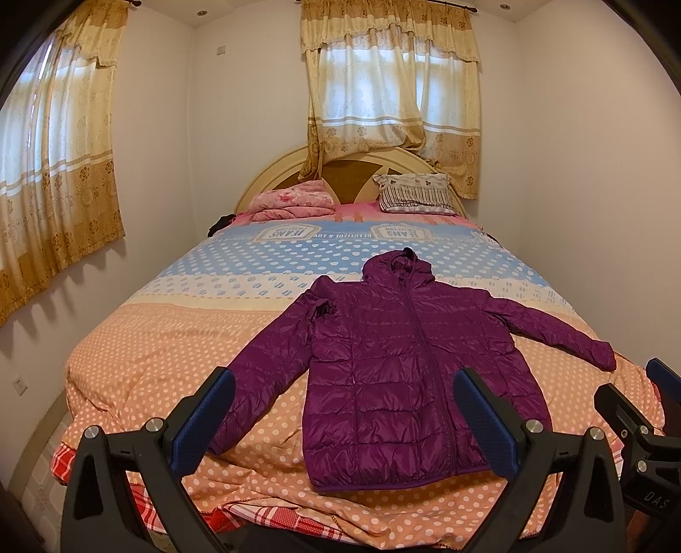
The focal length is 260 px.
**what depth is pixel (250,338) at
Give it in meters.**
0.57 m

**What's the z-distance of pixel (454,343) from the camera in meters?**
0.51 m

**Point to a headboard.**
(272,179)

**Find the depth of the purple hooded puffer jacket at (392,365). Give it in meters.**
0.45 m

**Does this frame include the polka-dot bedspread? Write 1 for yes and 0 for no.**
1

